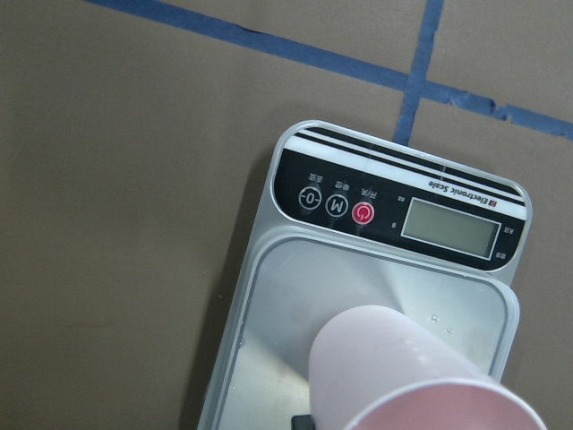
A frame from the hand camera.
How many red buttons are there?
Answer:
Just one.
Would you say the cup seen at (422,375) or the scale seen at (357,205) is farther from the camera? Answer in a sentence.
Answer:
Ranking the cup seen at (422,375) and the scale seen at (357,205) by depth, the farther comes out as the scale.
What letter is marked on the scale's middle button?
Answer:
The middle button is marked with an M.
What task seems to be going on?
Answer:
A pink cup seems to be being placed on or lifted off an electronic scale.
